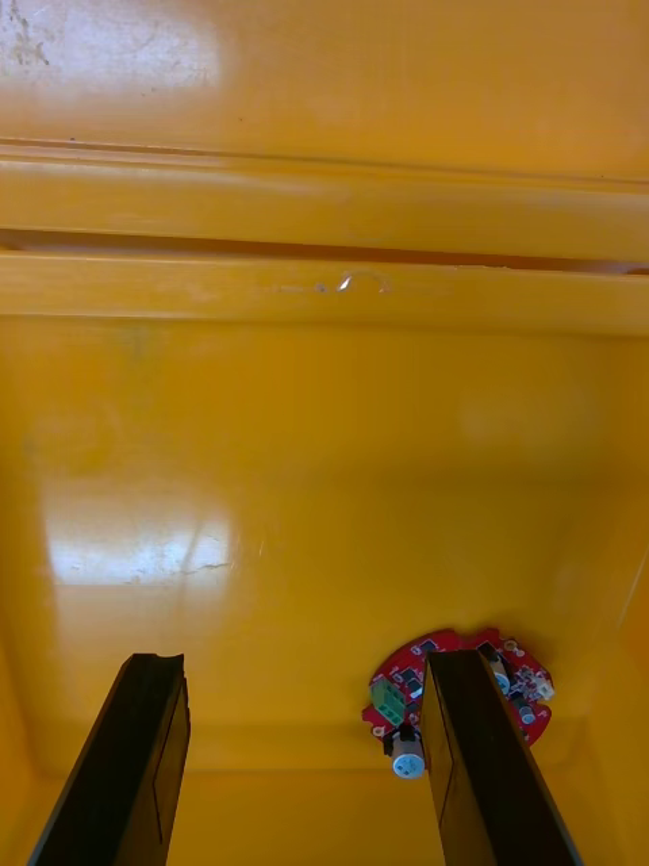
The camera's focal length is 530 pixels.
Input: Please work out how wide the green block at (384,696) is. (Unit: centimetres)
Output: 2.0
